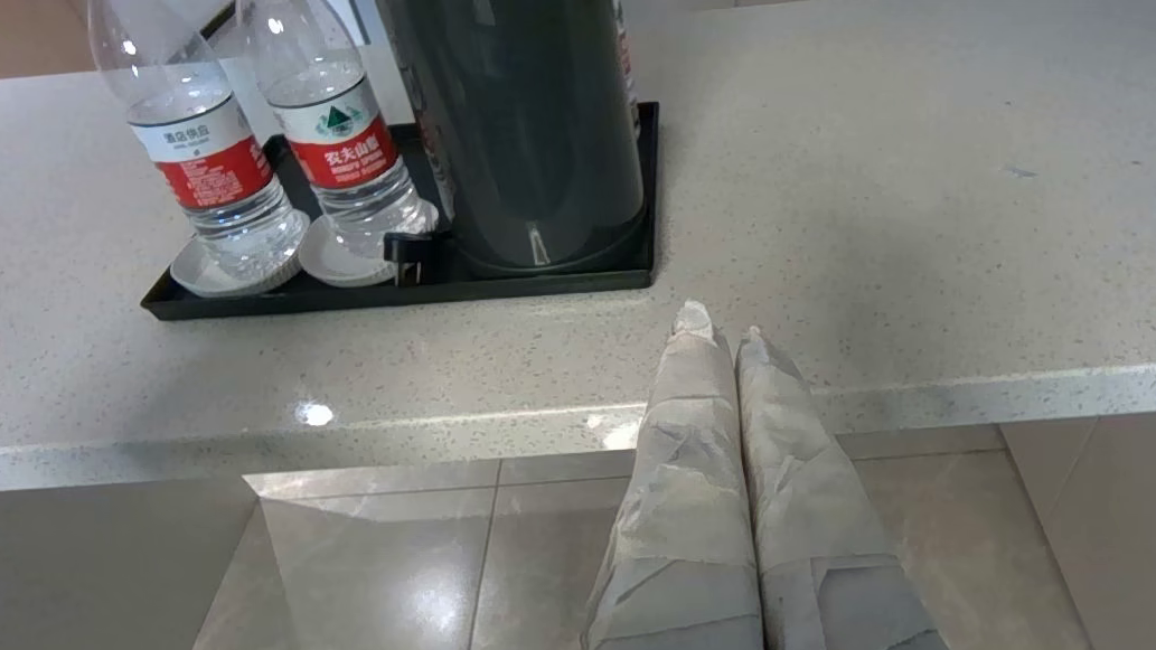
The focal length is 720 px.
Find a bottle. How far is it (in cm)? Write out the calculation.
Location: (311, 76)
Opposite edges: (289, 140), (374, 97)
Apparent span = sqrt((374 - 289)**2 + (140 - 97)**2) = 95 px
Real span ~ 5.8 cm
Depth = focal length * real span / apparent span = 720 * 5.8 / 95 = 44.0 cm
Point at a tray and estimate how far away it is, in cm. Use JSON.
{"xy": [301, 298], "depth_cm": 44.8}
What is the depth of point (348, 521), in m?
1.454
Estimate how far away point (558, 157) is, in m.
0.414
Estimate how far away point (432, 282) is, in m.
0.460
